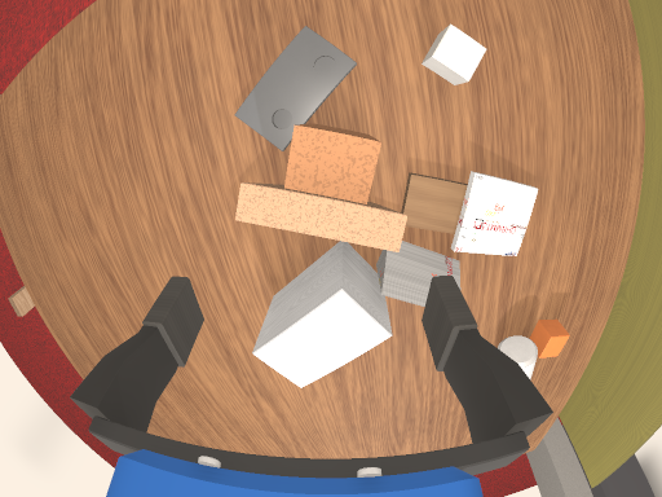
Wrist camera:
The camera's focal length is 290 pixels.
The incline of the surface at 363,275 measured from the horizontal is 90 degrees.
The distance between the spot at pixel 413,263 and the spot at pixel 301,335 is 5 in.
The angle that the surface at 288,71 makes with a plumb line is 90 degrees.
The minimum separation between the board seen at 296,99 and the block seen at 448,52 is 2 in.
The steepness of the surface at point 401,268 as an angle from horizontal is 59 degrees.
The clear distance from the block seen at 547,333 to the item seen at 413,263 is 6 in.
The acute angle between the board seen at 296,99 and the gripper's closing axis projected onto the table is 50 degrees.
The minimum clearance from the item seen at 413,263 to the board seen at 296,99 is 5 in.
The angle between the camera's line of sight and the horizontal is 65 degrees.
